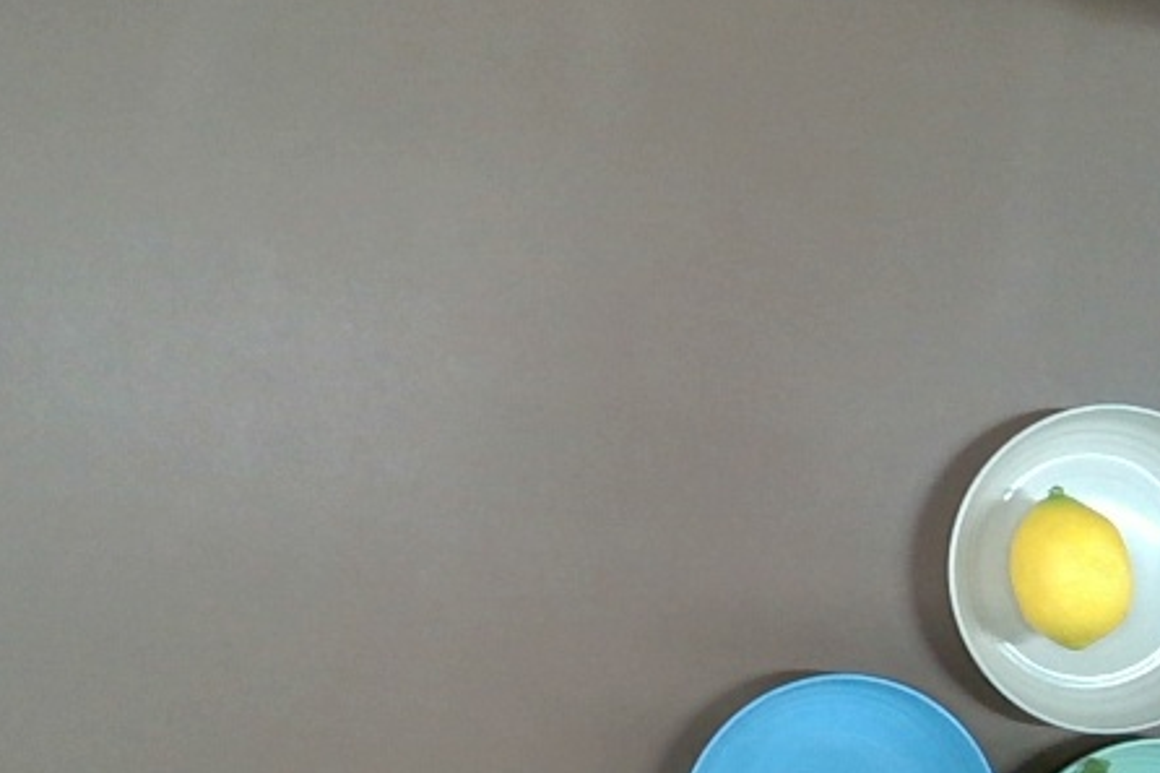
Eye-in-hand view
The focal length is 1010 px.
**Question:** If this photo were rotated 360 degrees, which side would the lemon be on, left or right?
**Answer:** right

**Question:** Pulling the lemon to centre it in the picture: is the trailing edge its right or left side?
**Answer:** right

